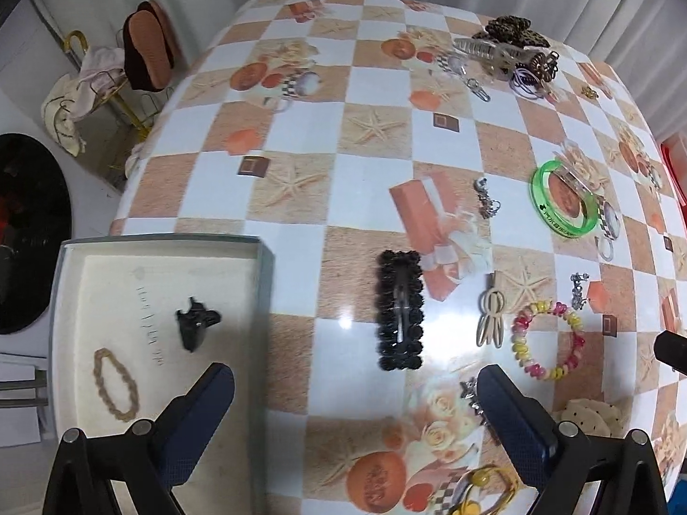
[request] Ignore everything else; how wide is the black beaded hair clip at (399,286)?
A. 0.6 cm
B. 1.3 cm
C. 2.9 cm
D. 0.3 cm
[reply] C
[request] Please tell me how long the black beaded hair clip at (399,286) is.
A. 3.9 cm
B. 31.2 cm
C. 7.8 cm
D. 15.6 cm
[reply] C
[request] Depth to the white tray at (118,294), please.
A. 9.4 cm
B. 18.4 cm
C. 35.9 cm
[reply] B
